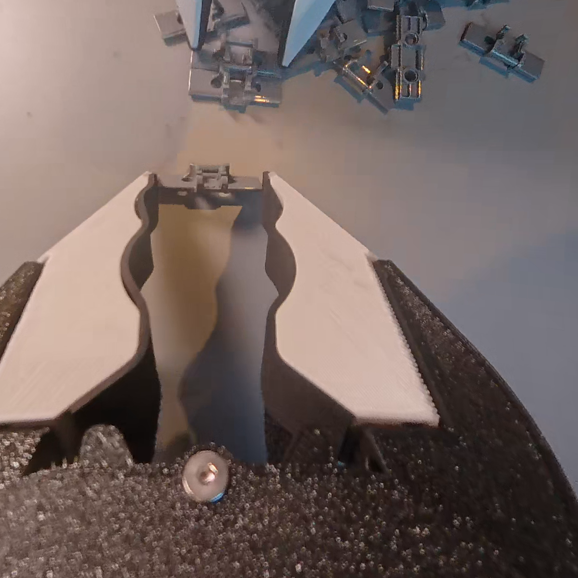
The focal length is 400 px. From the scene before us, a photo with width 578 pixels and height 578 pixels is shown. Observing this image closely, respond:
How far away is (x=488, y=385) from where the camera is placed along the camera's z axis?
0.258ft

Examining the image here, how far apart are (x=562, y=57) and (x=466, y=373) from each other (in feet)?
0.646

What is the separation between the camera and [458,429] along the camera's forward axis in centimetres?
7.2

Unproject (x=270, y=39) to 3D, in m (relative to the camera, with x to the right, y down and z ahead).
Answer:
(-0.008, -0.107, 0.159)

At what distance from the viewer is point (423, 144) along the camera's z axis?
0.579 feet

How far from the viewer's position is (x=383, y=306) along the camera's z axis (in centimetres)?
8.9

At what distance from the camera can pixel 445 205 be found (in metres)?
0.177

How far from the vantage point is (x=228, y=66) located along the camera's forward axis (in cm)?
15.0

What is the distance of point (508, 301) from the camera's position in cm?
18.2

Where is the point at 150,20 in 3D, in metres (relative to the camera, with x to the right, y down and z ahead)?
(-0.057, -0.112, 0.145)

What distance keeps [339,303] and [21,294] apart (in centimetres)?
6.6

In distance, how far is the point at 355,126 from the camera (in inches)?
6.63

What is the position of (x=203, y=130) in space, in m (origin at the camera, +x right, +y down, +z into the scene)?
(-0.034, -0.064, 0.150)

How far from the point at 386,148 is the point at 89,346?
14.4 cm

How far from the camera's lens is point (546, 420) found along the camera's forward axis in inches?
7.19
